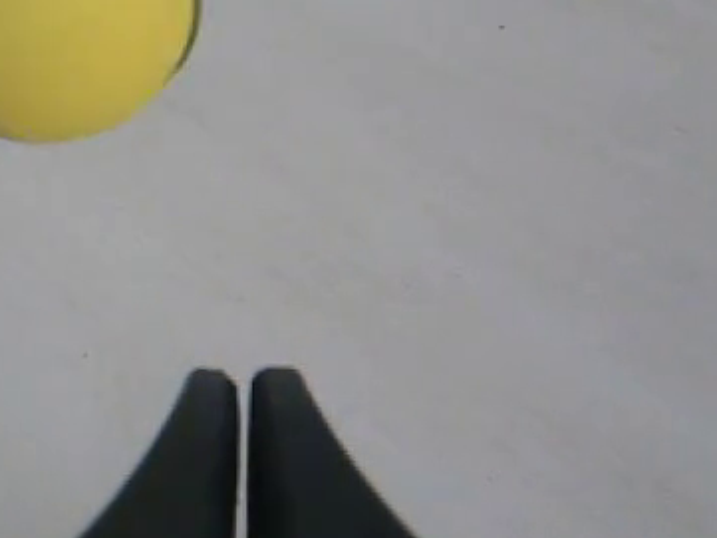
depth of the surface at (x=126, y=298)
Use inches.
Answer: 13.0 inches
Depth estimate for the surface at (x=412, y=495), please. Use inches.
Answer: 11.1 inches
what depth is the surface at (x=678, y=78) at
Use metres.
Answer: 0.436 metres
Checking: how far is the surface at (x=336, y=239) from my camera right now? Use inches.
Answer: 14.0 inches
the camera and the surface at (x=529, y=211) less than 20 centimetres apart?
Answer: no
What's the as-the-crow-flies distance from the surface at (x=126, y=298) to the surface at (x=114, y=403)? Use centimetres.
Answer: 4.4 centimetres
